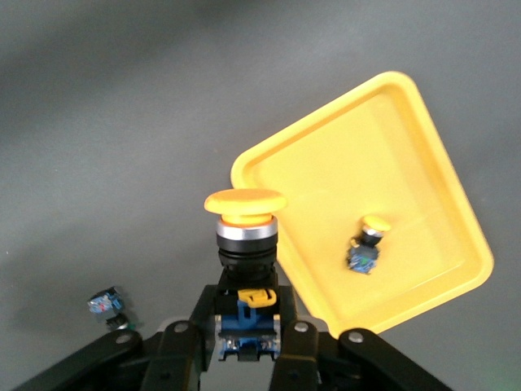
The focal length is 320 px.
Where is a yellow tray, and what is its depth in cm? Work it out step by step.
Location: (368, 154)
Edges: (281, 264), (452, 166)
Span in the image = √((452 - 281)² + (264 - 166)²) = 197 px
Physical span ≈ 26.5 cm
Depth = focal length · physical span / span in the image = 320 · 26.5 / 197 = 43.0 cm
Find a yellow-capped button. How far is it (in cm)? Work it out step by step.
Location: (241, 207)
Edges: (204, 207), (283, 207)
Span in the image = 283 - 204 = 79 px
Physical span ≈ 3.7 cm
Depth = focal length · physical span / span in the image = 320 · 3.7 / 79 = 15.0 cm
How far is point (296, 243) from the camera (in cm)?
47.0
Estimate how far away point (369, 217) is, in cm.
44.4
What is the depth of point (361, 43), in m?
0.406
